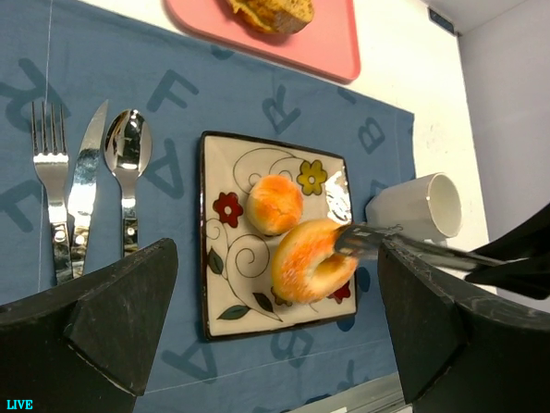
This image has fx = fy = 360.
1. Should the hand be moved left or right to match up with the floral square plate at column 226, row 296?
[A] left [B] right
A
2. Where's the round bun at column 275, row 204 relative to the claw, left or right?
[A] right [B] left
B
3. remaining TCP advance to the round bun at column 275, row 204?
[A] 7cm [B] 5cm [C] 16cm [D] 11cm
C
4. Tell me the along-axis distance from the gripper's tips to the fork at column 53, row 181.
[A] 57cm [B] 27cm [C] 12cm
C
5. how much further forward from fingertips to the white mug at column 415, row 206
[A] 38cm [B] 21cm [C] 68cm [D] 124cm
B
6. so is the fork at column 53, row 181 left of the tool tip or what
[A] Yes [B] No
A
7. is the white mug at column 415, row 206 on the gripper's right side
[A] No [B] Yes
B
